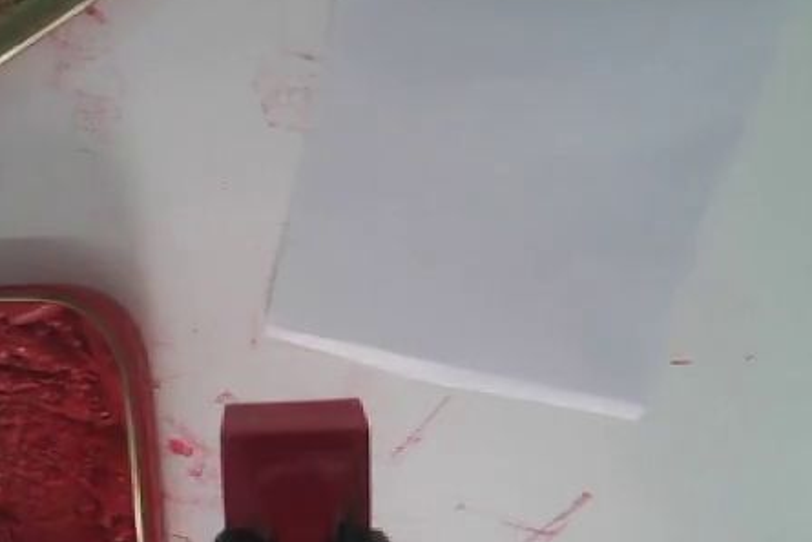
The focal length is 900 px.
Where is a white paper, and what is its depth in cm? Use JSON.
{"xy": [531, 121], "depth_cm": 23.3}
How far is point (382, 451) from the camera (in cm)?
26.1
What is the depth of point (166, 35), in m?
0.243
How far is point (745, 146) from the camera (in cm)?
22.7
